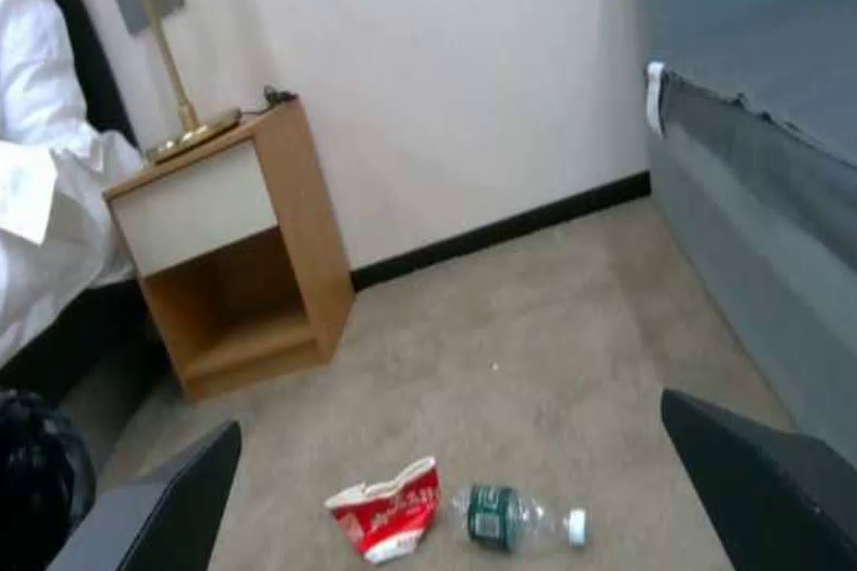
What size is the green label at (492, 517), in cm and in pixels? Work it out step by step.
Real size ≈ 6.0 cm
Edge pixels: (468, 515), (516, 519)
Apparent size = √((516 - 468)² + (519 - 515)²) = 48 px
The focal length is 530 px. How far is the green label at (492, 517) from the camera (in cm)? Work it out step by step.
Depth = focal length · real size / apparent size = 530 · 6.0 / 48 = 66.2 cm
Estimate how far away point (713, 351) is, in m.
0.85
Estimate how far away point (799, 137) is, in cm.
51.9
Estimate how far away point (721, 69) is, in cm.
75.1
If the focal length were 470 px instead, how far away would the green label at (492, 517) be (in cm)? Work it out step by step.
Depth = focal length · real size / apparent size = 470 · 6.0 / 48 = 58.8 cm
